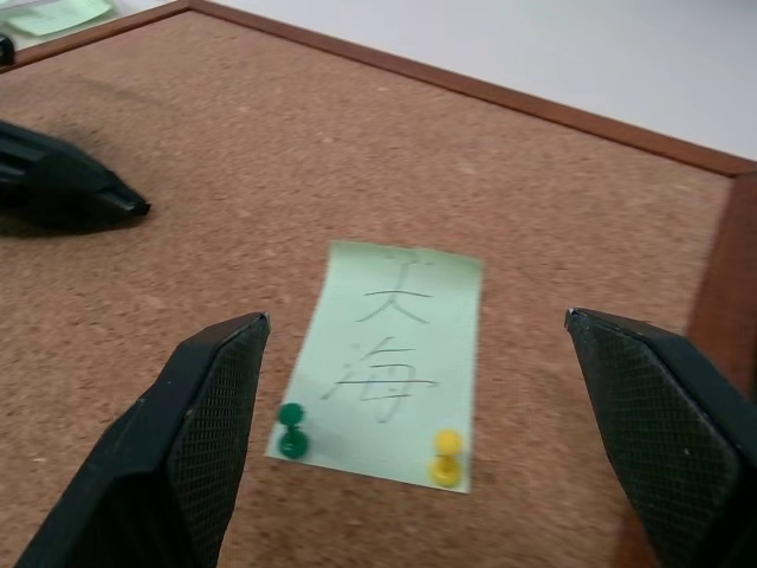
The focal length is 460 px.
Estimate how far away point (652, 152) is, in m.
0.205
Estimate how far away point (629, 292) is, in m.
0.150
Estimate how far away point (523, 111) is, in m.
0.228
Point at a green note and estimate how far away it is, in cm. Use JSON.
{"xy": [382, 379], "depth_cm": 12.7}
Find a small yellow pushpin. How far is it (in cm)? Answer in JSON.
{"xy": [445, 468], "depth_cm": 11.0}
